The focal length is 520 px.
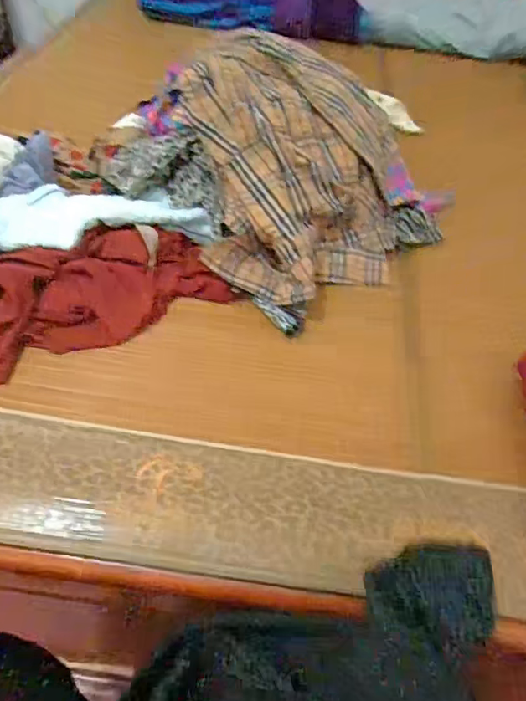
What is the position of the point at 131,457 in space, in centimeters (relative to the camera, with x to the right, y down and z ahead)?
(-13.7, 11.2, 54.1)

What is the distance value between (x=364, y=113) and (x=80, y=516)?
673 millimetres

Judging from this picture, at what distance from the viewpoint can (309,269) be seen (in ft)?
2.101

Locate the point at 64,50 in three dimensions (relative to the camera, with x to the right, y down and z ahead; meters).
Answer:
(-0.494, -0.749, 1.287)

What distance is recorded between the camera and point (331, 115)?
0.748 m

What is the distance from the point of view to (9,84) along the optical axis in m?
1.157

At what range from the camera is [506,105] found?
141.5 centimetres

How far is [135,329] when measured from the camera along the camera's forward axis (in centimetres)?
65.6

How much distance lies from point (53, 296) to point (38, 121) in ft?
2.240

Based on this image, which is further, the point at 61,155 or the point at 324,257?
the point at 61,155

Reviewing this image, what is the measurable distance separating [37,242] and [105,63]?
0.823 meters

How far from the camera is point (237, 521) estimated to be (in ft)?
1.671

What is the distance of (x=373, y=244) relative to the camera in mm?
757

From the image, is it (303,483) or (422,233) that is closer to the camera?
(303,483)

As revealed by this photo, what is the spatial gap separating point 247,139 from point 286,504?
1.536ft

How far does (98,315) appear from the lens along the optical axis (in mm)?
644

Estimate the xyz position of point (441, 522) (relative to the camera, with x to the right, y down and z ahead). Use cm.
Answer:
(18.1, 17.4, 52.3)

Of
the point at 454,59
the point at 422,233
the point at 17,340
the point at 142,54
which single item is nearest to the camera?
the point at 17,340

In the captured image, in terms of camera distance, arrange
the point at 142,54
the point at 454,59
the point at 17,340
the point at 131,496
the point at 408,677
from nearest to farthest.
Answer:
1. the point at 408,677
2. the point at 131,496
3. the point at 17,340
4. the point at 142,54
5. the point at 454,59

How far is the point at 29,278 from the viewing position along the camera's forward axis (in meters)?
0.625

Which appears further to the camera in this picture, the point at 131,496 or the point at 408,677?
the point at 131,496

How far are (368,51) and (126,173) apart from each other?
3.523 ft

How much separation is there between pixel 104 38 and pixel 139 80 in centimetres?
17.8
